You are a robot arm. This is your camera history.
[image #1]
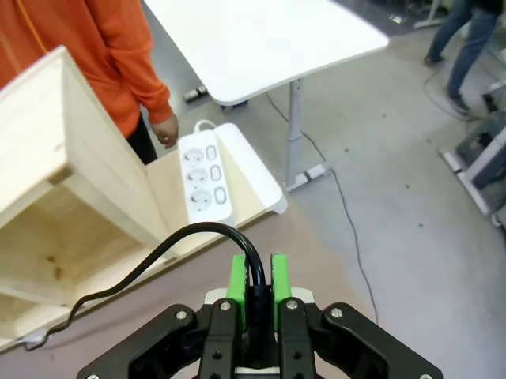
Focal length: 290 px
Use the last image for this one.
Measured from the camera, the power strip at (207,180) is 45.5 cm away.
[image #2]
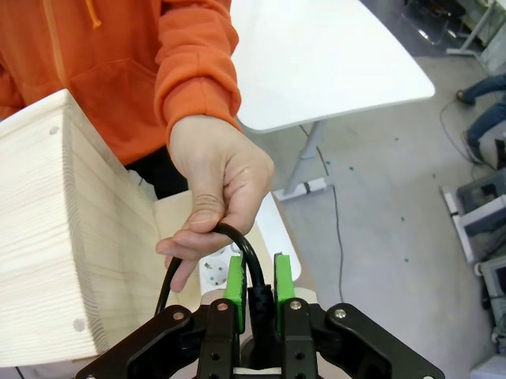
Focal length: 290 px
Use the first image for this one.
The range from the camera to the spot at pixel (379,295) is 123.2 cm.
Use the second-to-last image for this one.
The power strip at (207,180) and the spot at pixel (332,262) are 25.2 cm apart.
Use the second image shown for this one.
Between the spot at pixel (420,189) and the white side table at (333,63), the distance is 124.0 cm.
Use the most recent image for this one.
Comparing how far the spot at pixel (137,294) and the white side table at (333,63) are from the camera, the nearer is the spot at pixel (137,294).
